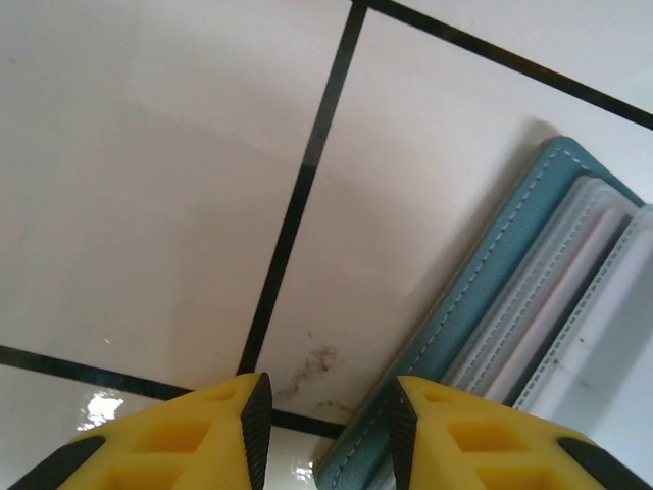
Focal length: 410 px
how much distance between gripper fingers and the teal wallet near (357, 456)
1.8 centimeters

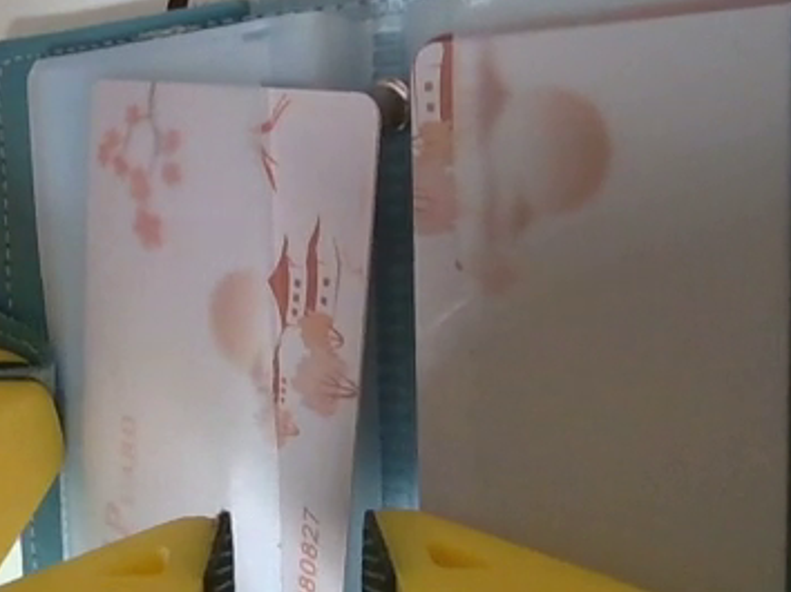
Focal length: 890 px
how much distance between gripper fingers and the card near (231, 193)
4.5 centimeters

